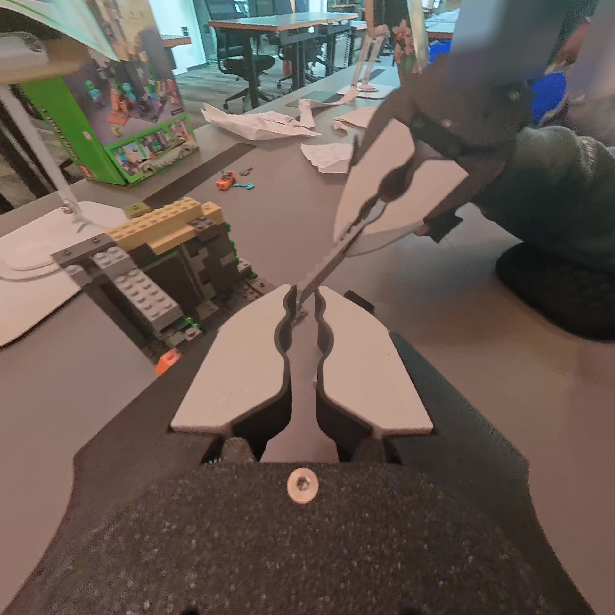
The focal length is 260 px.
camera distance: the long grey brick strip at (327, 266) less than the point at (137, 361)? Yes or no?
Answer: Yes.
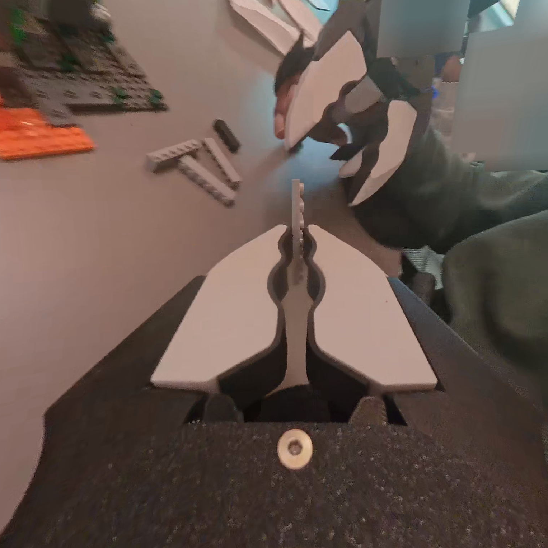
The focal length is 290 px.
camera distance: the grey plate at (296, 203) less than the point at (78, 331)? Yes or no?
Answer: Yes.
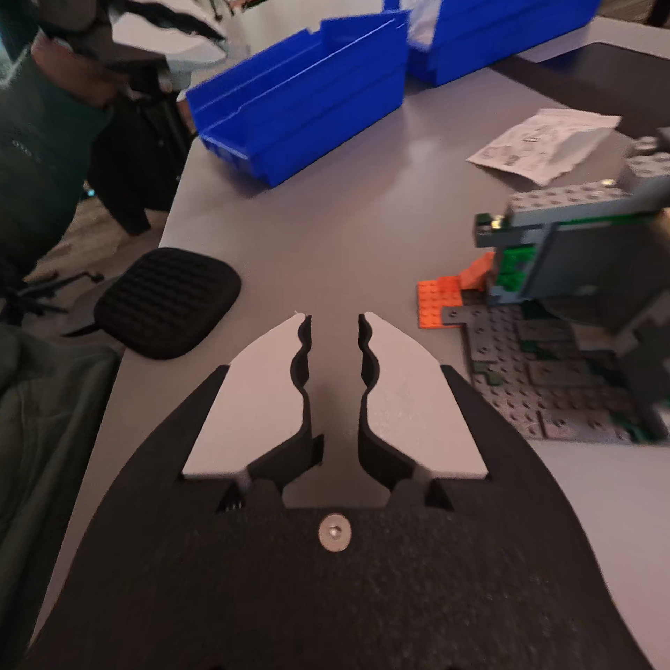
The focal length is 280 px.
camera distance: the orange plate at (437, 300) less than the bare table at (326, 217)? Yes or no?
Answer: Yes.
